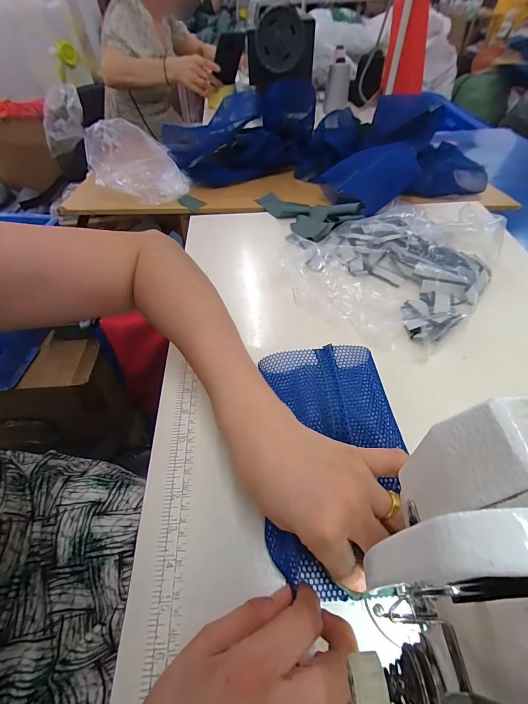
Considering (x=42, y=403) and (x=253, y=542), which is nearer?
(x=253, y=542)

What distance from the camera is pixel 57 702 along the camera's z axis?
0.309m

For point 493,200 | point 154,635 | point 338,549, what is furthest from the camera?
point 493,200

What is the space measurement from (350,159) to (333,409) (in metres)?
0.498

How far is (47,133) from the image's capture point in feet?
2.766

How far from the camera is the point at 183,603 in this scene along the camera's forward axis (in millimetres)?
238

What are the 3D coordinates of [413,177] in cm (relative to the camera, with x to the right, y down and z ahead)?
(24.3, -28.3, 52.8)

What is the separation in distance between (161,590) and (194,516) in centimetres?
5.4

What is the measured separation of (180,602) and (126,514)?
0.167 m

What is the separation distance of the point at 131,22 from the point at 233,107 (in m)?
0.517

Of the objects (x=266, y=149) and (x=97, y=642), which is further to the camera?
(x=266, y=149)

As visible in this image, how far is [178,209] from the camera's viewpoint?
587 millimetres

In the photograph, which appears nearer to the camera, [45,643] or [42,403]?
[45,643]

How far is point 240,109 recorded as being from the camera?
79.1cm

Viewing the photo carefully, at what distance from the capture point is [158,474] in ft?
0.973

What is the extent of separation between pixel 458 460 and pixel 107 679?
1.375 feet

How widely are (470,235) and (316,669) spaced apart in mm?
500

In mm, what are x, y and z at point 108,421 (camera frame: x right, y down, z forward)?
(-338, 151, 709)

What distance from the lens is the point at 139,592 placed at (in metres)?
0.244

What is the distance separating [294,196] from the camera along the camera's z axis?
1.992 ft

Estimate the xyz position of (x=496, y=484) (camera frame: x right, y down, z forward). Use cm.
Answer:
(6.4, 3.7, 9.0)

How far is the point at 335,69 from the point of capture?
0.856m

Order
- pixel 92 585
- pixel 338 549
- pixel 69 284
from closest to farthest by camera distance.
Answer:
pixel 338 549, pixel 69 284, pixel 92 585
